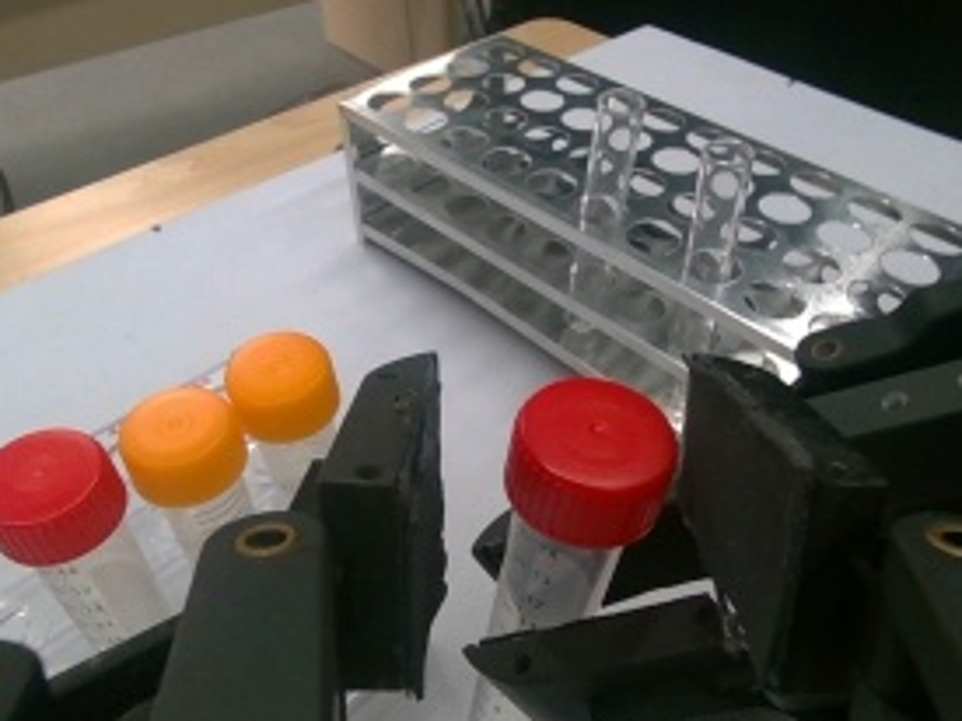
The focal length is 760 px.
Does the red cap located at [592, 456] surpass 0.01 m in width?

Yep

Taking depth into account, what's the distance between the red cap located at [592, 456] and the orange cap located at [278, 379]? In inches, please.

2.9 in

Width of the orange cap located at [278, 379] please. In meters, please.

0.019 m

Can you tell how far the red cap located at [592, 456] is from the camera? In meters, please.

0.094 m

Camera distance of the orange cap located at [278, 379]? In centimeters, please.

14.4 cm

